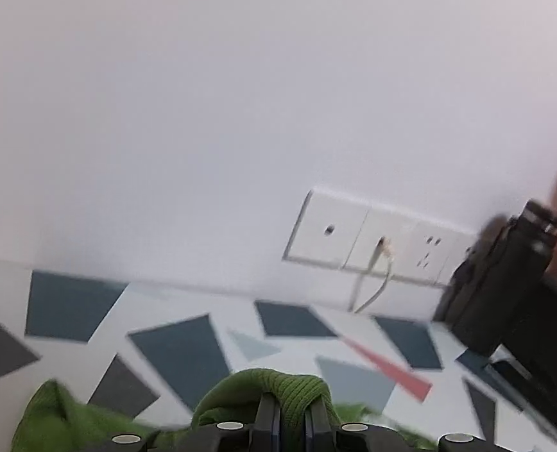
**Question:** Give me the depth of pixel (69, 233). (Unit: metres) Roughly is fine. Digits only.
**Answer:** 0.50

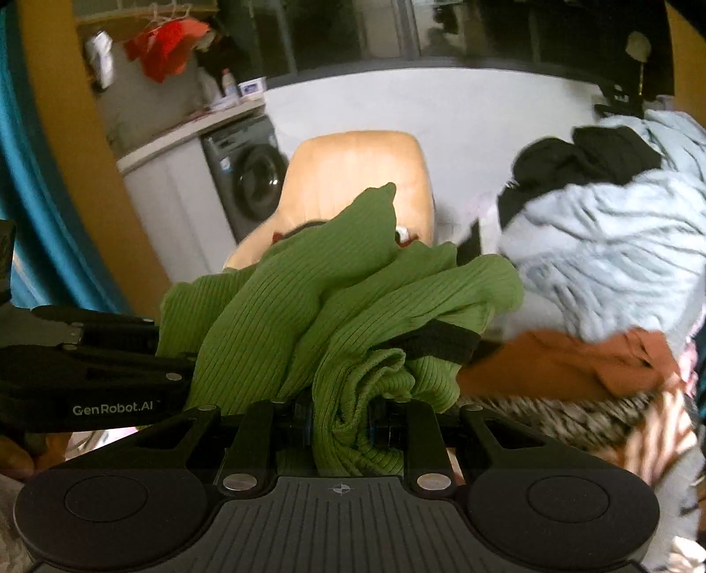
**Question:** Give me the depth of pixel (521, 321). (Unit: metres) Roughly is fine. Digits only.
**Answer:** 0.41

